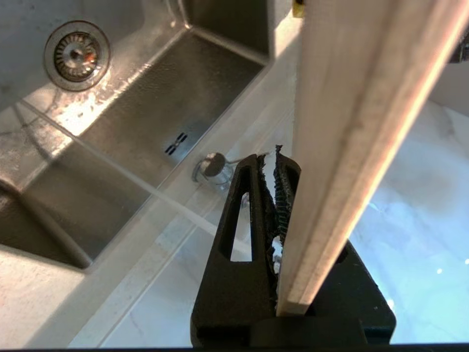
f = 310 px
Q: How wide is the drain strainer at (77, 44), so I know how far to open the claw?
A: around 109 millimeters
